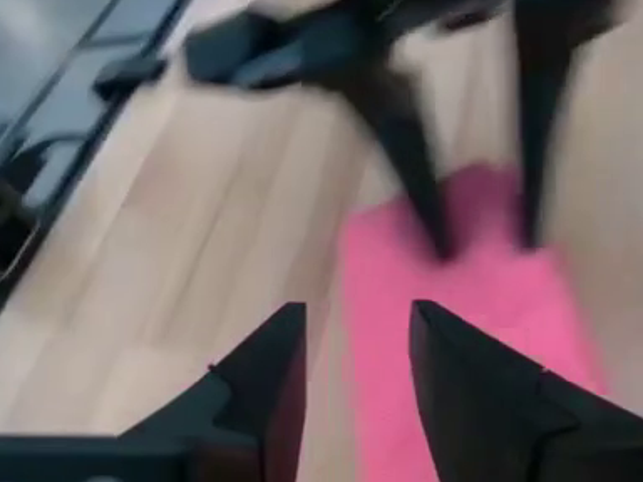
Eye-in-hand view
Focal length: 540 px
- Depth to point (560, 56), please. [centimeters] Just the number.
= 15.8
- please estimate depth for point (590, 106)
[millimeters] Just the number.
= 243
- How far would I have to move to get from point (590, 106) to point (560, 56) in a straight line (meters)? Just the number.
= 0.099
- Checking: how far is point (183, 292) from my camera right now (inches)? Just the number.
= 10.0
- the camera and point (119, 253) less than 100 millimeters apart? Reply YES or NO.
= NO
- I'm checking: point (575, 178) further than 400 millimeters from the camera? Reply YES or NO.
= NO
